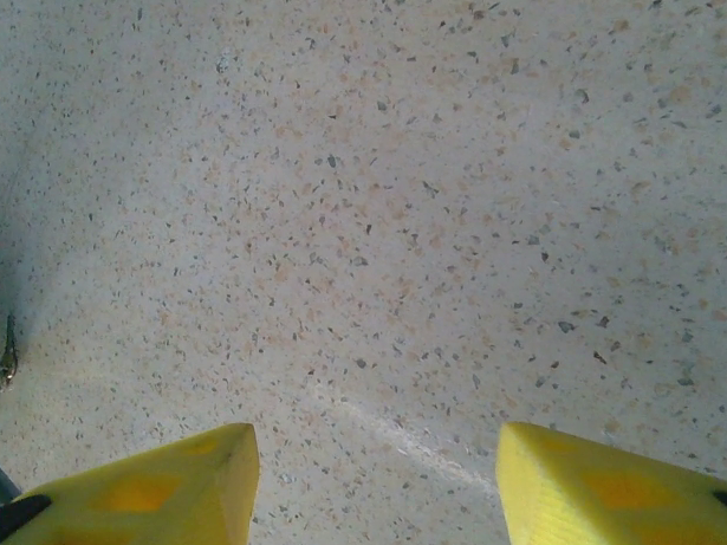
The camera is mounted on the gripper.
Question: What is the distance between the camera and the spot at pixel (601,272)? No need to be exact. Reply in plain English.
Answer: Relative to the camera, the spot at pixel (601,272) sits at a depth of 0.13 meters.

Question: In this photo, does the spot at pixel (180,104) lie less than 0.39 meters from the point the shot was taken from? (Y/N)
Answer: Y

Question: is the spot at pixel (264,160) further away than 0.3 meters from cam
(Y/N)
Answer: N

